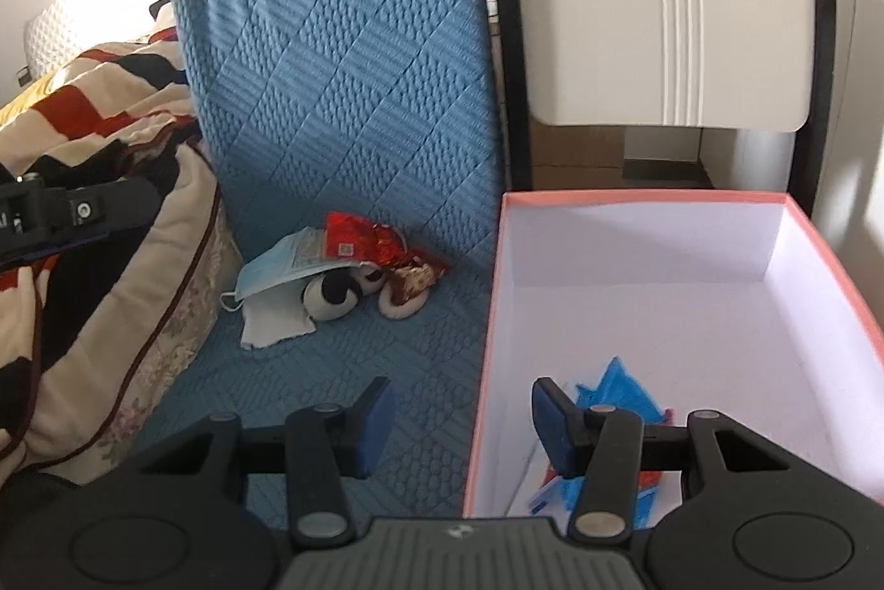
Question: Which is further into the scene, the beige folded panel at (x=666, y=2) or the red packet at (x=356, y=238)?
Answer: The red packet.

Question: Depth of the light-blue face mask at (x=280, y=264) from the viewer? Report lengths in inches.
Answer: Around 20.3 inches.

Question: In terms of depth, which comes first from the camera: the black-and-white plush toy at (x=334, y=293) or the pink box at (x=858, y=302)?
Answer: The pink box.

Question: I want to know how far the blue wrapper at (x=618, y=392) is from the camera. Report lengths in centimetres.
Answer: Around 34.0 centimetres.

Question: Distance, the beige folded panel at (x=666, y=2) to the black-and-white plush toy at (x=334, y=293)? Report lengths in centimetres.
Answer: Around 43.5 centimetres.

